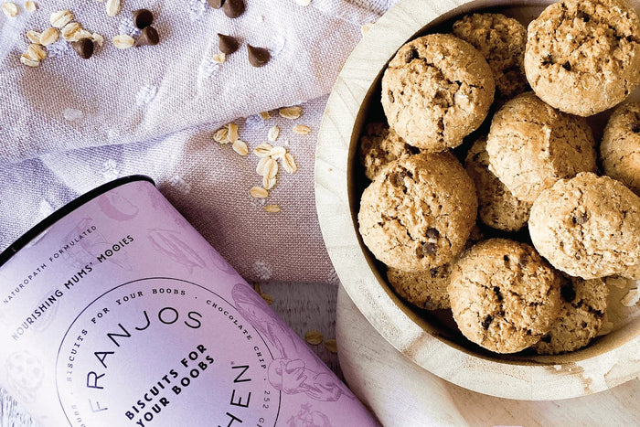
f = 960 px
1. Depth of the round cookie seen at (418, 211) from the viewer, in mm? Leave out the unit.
329
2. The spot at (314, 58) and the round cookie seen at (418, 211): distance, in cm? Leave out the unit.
10.6
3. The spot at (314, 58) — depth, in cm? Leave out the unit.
40.5
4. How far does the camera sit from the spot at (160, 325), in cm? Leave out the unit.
34.1
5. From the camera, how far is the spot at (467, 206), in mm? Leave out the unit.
333
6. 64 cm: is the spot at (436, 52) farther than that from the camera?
no
